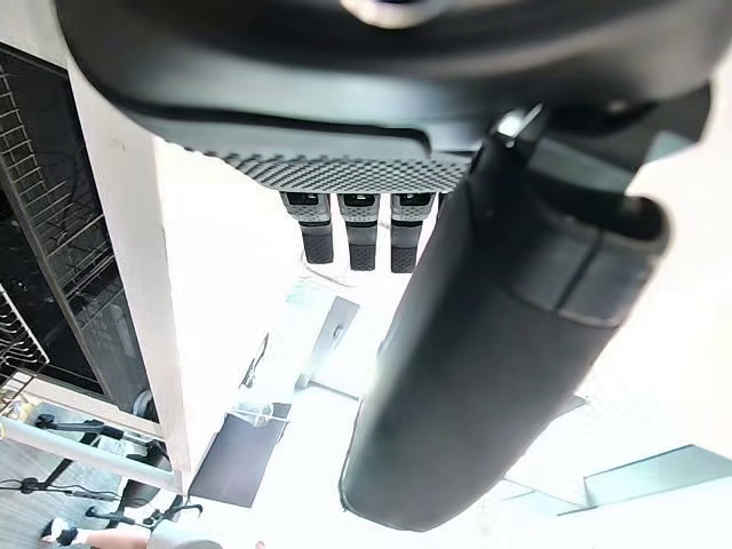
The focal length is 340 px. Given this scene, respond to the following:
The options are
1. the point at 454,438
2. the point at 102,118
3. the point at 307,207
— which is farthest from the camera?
the point at 102,118

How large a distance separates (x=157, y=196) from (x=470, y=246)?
207 mm

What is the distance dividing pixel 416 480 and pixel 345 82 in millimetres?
68

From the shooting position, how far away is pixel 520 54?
0.039 m

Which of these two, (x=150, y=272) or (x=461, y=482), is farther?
(x=150, y=272)

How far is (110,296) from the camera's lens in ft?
1.240

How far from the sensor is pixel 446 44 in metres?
0.039

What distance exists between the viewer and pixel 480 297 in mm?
48

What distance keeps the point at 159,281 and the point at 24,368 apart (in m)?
0.519

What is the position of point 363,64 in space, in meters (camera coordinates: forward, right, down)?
(0.042, -0.002, -0.028)

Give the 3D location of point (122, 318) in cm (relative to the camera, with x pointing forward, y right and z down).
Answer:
(40.5, -31.1, 3.3)

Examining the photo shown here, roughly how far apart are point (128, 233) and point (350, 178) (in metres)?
0.202

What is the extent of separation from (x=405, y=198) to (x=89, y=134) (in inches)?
6.62

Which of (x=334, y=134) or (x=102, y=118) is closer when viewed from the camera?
(x=334, y=134)

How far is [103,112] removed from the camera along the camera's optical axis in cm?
16.0

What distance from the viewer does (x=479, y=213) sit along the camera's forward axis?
0.159 ft

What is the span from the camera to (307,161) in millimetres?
76

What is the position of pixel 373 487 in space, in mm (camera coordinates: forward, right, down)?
(72, -2, 42)

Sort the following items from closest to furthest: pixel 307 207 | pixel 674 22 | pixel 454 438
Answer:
pixel 674 22 < pixel 454 438 < pixel 307 207

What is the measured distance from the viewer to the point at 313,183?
0.093 metres

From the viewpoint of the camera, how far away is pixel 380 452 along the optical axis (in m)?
0.067

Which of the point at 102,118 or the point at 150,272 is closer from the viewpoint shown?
the point at 102,118

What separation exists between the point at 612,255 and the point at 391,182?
0.204ft
